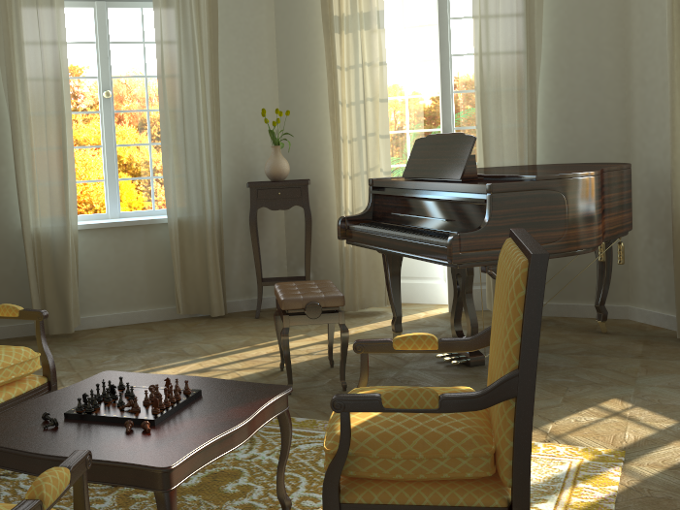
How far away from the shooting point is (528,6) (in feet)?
20.8

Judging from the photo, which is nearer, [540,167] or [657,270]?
[540,167]

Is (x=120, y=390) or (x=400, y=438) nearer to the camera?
(x=400, y=438)

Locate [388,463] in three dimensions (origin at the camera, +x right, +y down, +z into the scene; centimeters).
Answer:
(14, 60, 251)

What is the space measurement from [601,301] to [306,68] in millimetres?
3049

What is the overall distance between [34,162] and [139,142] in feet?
3.32

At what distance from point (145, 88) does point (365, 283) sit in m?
2.51

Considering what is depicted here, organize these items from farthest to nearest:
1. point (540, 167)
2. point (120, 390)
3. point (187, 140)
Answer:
point (187, 140) > point (540, 167) > point (120, 390)

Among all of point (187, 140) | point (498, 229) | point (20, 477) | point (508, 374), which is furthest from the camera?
point (187, 140)

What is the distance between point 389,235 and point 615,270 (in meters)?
2.17

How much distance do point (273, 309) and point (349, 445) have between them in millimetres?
5032

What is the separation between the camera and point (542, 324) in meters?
6.51

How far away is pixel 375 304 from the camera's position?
7228mm

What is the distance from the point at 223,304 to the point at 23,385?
3.41m

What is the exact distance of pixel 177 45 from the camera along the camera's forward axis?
6832 millimetres

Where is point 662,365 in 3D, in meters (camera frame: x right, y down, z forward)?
(1.91, 0.65, 5.30)

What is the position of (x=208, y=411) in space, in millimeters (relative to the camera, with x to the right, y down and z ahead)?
(-463, 548, 3025)

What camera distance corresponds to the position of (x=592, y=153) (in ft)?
21.4

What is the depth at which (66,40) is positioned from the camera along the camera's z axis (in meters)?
6.47

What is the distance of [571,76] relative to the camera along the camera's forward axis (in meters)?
6.49

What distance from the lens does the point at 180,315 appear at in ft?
23.7

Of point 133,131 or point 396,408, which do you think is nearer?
point 396,408

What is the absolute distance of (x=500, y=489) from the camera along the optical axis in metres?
2.51
